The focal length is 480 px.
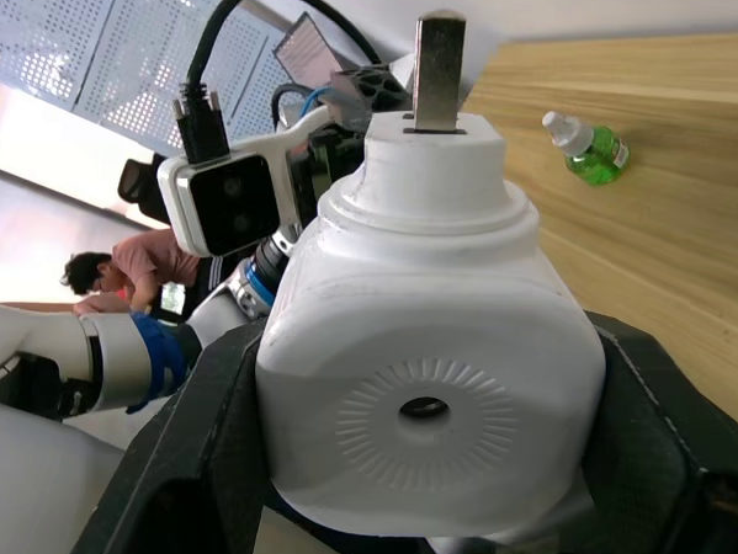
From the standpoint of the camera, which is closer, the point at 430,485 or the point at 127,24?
the point at 430,485

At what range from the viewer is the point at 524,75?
55.9 cm

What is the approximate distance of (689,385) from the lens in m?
0.065

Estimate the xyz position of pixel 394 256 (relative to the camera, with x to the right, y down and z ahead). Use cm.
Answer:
(0.4, -0.3, 7.1)

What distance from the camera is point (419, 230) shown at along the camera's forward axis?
71 mm

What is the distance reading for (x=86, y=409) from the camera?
0.301 meters

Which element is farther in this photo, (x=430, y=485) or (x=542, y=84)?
(x=542, y=84)

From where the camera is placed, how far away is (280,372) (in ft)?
0.237

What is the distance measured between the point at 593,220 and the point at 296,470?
15.11 inches

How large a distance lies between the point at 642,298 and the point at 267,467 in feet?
1.092

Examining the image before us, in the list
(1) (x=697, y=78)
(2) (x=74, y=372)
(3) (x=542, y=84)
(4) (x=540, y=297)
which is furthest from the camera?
(3) (x=542, y=84)

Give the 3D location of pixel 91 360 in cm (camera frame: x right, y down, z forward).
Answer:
(-17.5, 5.3, 30.2)

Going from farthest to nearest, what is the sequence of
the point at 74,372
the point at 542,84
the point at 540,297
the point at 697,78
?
1. the point at 542,84
2. the point at 697,78
3. the point at 74,372
4. the point at 540,297

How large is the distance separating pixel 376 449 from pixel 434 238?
3.8 centimetres

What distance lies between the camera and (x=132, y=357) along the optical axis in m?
0.318

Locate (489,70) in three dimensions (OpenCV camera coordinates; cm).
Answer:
(16.0, -27.5, 63.4)

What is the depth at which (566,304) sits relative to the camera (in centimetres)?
7.0

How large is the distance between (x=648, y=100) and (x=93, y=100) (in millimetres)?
1356

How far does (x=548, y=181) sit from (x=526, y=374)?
16.87 inches

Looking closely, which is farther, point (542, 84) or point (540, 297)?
point (542, 84)

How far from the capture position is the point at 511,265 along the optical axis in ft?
0.241

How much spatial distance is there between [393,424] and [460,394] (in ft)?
0.041

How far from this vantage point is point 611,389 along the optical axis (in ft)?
0.246
